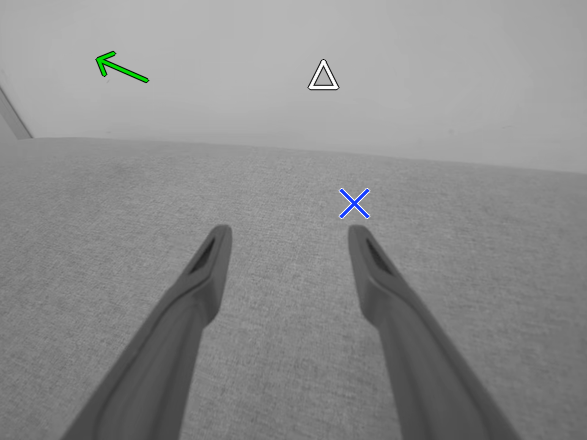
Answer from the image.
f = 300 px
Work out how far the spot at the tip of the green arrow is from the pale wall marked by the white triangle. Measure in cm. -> 42.6
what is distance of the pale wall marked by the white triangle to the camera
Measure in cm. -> 44.4
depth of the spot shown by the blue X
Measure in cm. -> 25.2
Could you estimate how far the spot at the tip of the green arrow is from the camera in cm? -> 53.2
